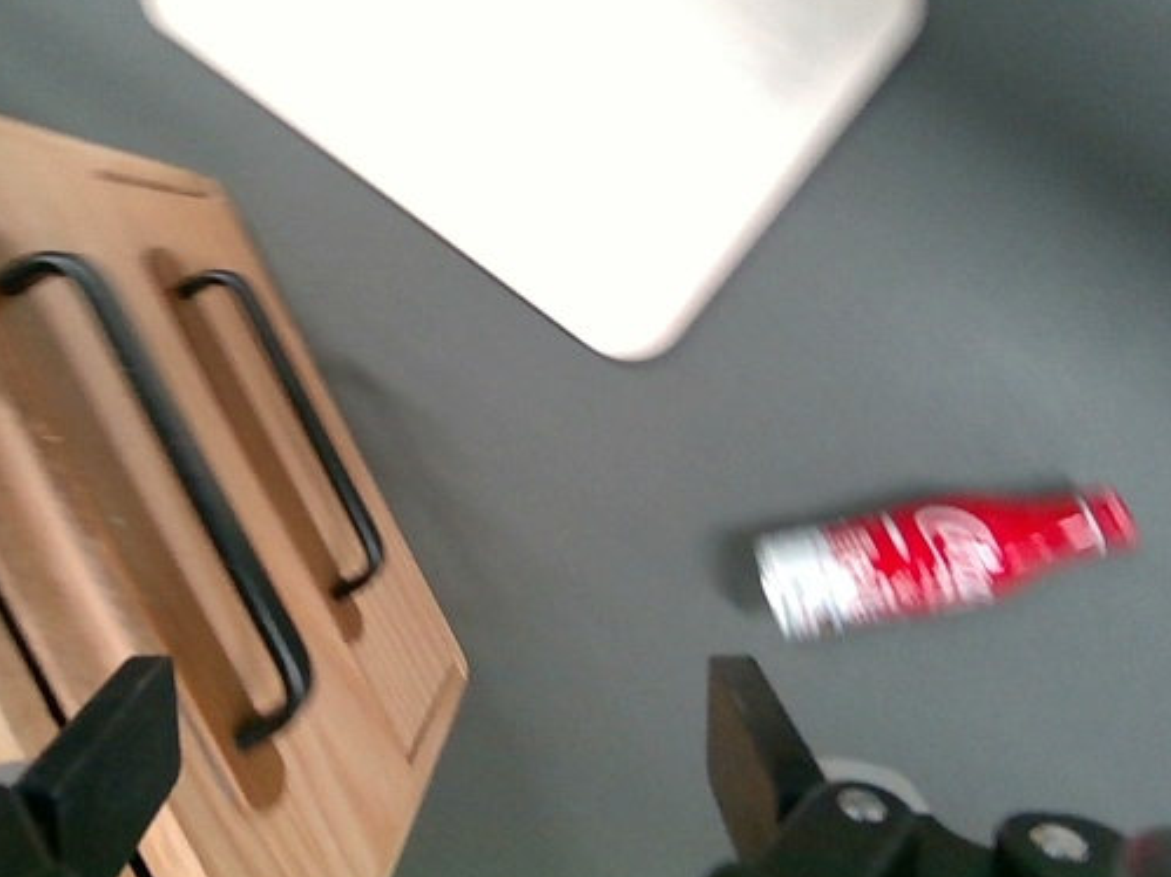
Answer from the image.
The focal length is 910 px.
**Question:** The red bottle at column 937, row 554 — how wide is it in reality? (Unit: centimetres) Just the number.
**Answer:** 6.0

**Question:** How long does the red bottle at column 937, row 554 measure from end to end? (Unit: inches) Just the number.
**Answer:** 7.9

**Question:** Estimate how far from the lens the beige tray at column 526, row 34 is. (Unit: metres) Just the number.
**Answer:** 0.511

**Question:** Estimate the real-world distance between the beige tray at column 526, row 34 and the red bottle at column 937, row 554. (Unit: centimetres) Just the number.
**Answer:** 36.4

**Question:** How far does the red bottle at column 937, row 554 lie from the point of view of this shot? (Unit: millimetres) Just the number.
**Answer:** 483

